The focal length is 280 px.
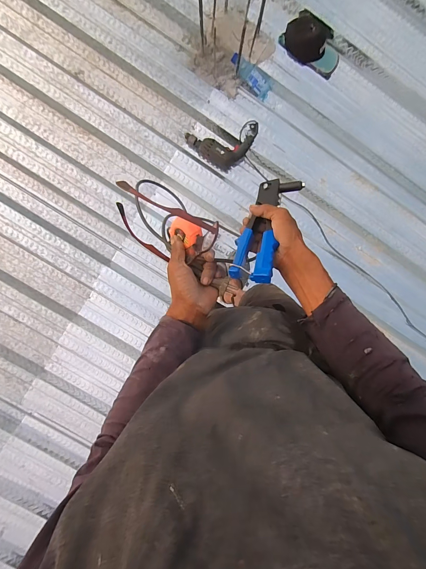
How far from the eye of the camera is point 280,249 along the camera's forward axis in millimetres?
439

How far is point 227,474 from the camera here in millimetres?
206

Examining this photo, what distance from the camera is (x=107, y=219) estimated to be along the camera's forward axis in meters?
1.365

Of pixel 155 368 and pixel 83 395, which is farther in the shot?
pixel 83 395

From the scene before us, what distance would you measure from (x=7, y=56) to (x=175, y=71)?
2.501 ft

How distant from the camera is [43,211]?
1.366 meters

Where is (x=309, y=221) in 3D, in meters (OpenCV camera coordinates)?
(0.498, -0.327, 1.450)

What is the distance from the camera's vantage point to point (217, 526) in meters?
0.169

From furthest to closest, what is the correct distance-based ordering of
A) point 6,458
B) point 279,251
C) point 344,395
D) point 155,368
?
point 6,458 → point 279,251 → point 155,368 → point 344,395

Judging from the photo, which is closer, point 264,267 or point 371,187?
point 264,267

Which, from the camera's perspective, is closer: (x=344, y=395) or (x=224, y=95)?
(x=344, y=395)

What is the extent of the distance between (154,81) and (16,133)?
2.236 ft

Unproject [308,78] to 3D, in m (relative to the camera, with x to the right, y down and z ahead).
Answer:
(0.458, -0.982, 1.339)

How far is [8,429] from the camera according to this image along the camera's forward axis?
1.446 meters

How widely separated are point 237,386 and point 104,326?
1.269m

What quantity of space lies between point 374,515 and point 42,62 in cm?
183.3

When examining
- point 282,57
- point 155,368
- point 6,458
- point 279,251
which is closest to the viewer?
point 155,368

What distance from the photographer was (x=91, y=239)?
1.399 m

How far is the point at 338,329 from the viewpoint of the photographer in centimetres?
39.2

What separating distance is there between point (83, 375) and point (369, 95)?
2.029m

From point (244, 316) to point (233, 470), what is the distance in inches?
11.35

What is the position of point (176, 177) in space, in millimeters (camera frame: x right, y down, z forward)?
(-174, -514, 1353)

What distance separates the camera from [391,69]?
4.392 ft
